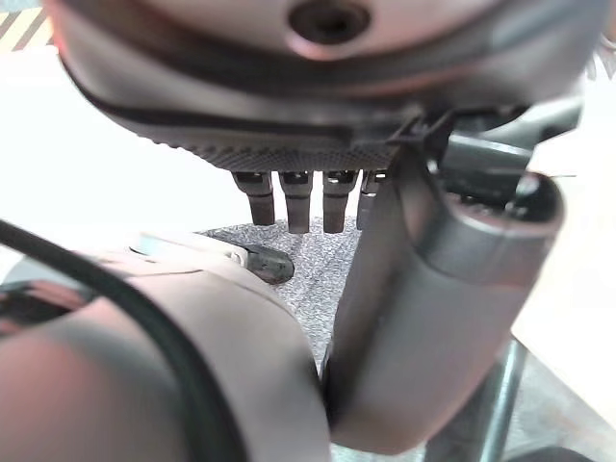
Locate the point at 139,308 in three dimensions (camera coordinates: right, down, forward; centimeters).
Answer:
(-4.2, 1.4, 6.7)

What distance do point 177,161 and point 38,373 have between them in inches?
23.09

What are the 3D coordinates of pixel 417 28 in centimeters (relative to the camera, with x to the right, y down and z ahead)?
(1.3, -3.1, 4.1)

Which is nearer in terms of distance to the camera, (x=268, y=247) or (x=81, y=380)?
(x=81, y=380)

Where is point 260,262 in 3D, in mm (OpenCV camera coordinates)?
(-120, 33, 563)

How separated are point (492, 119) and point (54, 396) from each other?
0.11m

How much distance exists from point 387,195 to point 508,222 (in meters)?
0.02

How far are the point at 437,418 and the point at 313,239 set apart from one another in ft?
1.76

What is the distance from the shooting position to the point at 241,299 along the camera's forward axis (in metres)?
0.09

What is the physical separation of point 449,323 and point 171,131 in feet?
0.23

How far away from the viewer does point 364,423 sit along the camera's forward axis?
0.09 metres

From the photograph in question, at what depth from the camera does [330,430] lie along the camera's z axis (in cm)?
9.9

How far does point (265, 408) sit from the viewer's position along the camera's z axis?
106 mm

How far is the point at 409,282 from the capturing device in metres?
0.06

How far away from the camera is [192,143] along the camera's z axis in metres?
0.07

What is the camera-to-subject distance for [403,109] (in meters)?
0.05

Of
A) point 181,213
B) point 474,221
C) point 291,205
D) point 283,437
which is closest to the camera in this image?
point 474,221

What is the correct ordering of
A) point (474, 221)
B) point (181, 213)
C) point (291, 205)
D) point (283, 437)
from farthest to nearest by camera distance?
point (181, 213) → point (291, 205) → point (283, 437) → point (474, 221)

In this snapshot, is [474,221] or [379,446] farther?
[379,446]

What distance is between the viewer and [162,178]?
56.9 centimetres

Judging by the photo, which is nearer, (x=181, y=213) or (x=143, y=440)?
(x=143, y=440)

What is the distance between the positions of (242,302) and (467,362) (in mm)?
64

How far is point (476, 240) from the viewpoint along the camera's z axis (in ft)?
0.17
